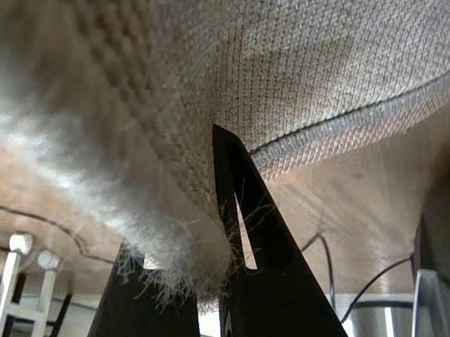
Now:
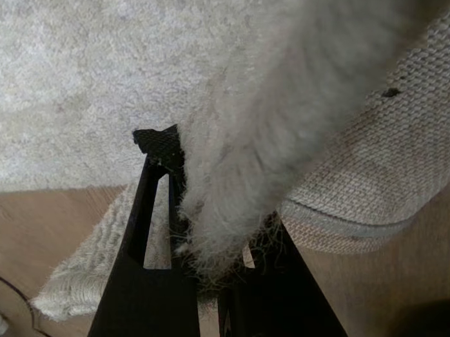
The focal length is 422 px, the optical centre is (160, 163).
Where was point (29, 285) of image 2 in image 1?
[64, 215]
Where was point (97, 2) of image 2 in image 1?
out of view
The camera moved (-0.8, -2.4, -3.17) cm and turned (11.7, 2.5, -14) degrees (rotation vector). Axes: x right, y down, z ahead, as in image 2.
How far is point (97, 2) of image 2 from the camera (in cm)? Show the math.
In image 1: out of view, so can't triangulate
Depth by eye ≈ 27.8 cm
